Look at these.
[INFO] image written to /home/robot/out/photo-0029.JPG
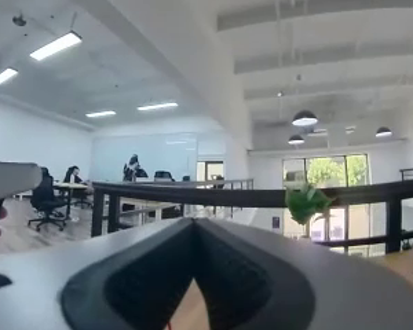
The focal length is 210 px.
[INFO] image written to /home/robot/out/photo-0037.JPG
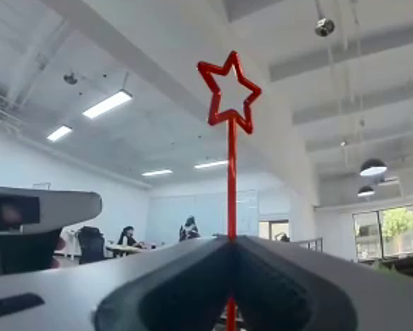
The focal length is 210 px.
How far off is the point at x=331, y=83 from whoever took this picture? 3.20 m.
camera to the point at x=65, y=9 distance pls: 0.86 m.
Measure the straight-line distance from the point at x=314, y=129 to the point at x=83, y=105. 5.45 m.
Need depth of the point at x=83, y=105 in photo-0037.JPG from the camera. 4.53 m.
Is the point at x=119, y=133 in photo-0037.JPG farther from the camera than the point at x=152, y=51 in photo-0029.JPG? Yes.
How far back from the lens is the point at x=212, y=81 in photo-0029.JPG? 3.00 m.
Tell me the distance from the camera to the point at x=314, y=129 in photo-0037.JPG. 4.55 m.
